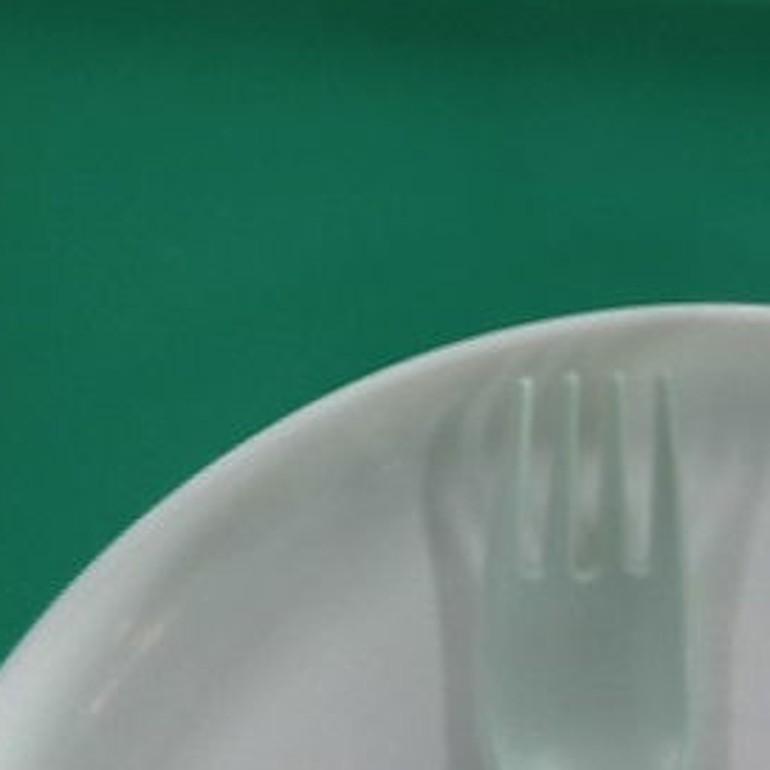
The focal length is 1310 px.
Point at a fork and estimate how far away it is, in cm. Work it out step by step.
Location: (579, 636)
Endpoints: (478, 668), (686, 668)
Size in pixels = 686 - 478 = 208 px
Physical size ≈ 2.4 cm
Distance from the camera = focal length * physical size / size in pixels = 1310 * 2.4 / 208 = 15.1 cm
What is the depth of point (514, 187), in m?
0.163
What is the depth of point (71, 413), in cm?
15.9
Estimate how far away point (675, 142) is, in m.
0.164
